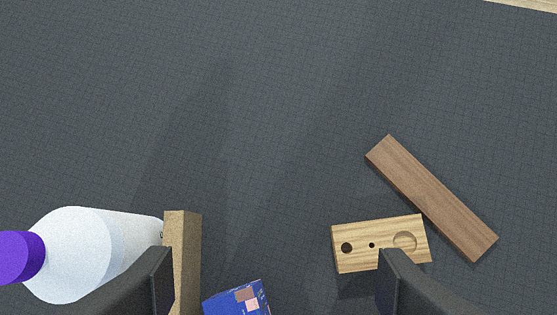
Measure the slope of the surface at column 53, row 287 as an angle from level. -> 58°.
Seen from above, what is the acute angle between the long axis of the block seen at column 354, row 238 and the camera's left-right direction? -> 8°.
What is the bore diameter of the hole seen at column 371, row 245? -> 5 mm.
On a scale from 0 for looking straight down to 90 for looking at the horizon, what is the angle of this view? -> 14°.
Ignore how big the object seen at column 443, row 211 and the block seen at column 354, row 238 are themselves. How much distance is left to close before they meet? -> 7 mm.
